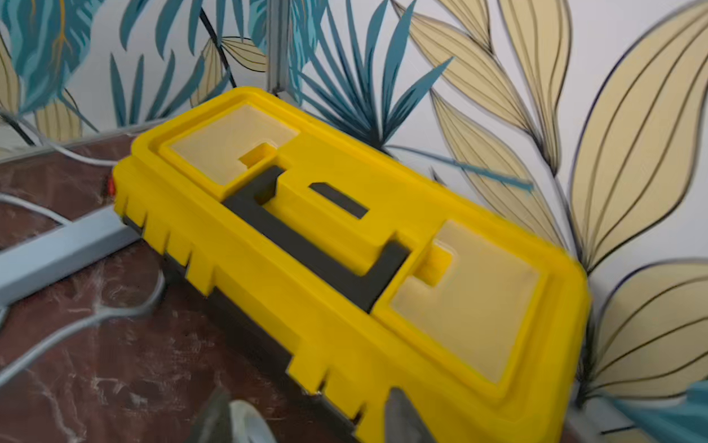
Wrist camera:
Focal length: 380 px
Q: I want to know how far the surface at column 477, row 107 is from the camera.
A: 42.2 centimeters
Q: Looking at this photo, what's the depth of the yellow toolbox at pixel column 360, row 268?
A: 27.0 centimeters
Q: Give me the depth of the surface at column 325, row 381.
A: 23.8 centimeters
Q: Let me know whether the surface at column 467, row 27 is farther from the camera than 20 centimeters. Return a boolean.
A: true
